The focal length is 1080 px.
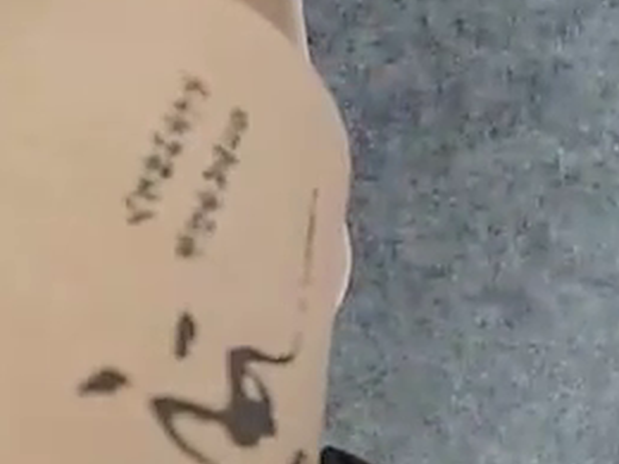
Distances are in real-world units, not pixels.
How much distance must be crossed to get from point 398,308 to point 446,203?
0.036 meters

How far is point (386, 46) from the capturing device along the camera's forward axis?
0.338 metres

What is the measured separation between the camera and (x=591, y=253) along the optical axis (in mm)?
350

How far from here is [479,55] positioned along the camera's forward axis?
0.345 m

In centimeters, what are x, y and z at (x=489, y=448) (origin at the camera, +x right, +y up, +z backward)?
(5.7, -6.9, -33.8)

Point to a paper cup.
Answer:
(1, 350)

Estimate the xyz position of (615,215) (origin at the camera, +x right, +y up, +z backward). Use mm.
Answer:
(100, 5, -352)

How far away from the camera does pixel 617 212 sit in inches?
13.88

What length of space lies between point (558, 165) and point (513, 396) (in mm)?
76

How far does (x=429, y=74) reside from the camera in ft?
1.118

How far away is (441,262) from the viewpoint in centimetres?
33.8

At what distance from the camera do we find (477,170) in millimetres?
342

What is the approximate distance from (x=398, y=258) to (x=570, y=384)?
70mm

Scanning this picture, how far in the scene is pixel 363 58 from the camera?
33.6 cm
